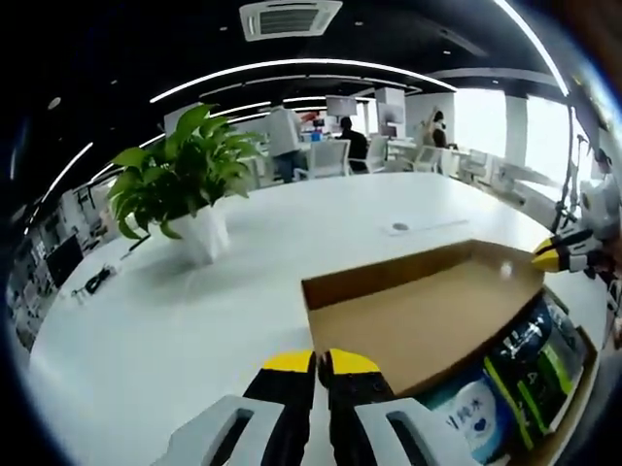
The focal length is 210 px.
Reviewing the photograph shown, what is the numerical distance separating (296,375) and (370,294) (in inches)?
7.43

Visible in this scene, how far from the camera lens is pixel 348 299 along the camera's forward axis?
9.92 inches

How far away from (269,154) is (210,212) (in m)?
2.46

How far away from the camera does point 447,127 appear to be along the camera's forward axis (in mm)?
3784

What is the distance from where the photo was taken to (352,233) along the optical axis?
0.47m

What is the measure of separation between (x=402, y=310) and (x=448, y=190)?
2.579 feet

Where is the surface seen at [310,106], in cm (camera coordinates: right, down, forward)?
(-37.2, -488.2, 544.0)

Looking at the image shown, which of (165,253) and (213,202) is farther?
(165,253)

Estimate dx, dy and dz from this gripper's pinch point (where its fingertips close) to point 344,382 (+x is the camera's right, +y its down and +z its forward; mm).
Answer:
(12, 2, -51)

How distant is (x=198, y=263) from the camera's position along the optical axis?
1.358 feet

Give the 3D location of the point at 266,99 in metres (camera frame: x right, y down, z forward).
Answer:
(-1.774, -5.010, 5.033)

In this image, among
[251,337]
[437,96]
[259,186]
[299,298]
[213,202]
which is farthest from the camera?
[437,96]

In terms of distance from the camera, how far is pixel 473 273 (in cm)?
23.5

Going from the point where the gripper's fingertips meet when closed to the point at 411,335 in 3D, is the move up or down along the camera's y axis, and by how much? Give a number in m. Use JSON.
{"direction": "down", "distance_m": 0.025}

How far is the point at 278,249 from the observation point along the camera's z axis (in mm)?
442

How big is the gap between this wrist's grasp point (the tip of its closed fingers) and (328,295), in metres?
0.12

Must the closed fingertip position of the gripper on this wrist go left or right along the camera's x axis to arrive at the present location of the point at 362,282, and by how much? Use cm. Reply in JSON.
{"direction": "right", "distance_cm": 5.3}

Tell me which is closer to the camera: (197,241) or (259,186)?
(197,241)

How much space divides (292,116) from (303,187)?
1.94 metres

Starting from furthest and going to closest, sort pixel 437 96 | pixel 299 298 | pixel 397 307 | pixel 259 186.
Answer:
pixel 437 96 → pixel 259 186 → pixel 299 298 → pixel 397 307

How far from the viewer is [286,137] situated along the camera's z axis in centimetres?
222.4

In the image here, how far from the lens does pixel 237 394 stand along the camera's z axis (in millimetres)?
183

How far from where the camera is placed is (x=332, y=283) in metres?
0.24

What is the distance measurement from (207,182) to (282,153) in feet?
7.67

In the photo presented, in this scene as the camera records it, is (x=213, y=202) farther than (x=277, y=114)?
No

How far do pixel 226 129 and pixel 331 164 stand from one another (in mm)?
1842

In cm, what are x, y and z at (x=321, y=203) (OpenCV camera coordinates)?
(-0.2, -16.9, 66.0)
